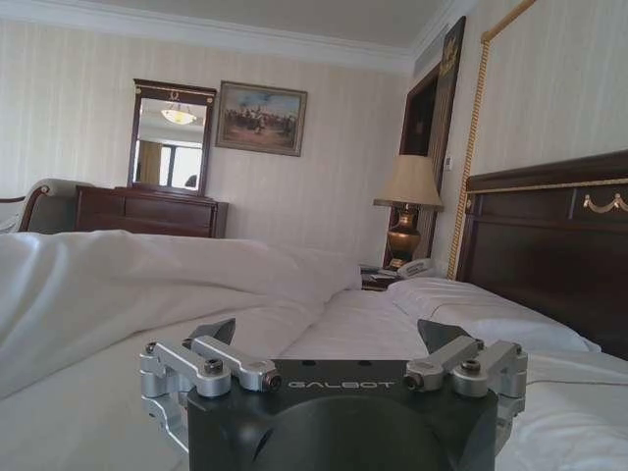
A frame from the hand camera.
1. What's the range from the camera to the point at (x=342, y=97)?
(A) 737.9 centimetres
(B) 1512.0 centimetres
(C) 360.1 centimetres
(C) 360.1 centimetres
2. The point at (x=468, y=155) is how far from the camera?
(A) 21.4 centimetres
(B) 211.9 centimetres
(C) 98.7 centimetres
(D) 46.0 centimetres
(B) 211.9 centimetres
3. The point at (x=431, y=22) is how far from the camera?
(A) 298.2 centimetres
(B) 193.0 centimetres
(A) 298.2 centimetres
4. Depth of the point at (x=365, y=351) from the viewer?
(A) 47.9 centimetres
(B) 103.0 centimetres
(B) 103.0 centimetres
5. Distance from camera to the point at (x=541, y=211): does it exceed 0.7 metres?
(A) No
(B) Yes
(B) Yes
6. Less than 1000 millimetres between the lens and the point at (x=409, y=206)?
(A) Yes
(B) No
(B) No
